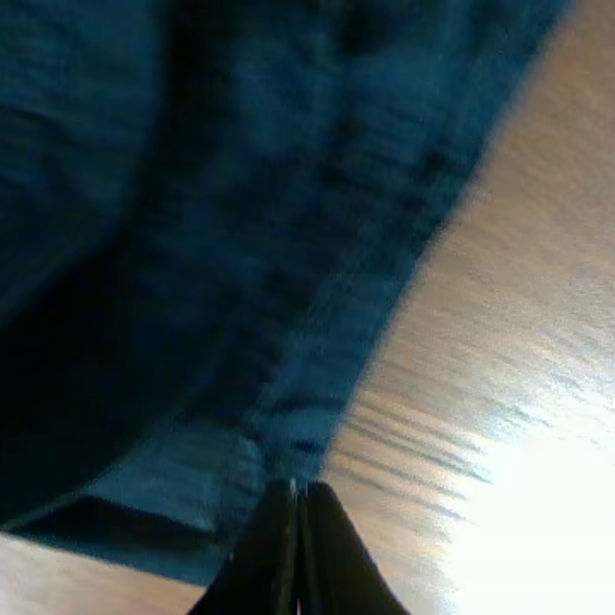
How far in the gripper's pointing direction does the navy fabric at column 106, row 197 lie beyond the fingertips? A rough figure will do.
about 10 cm

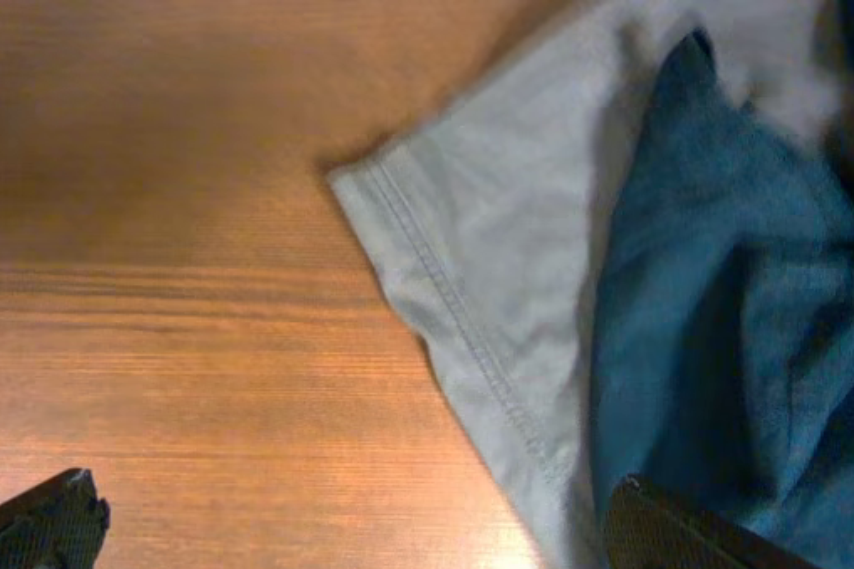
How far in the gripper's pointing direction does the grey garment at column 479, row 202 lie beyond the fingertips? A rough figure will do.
about 22 cm

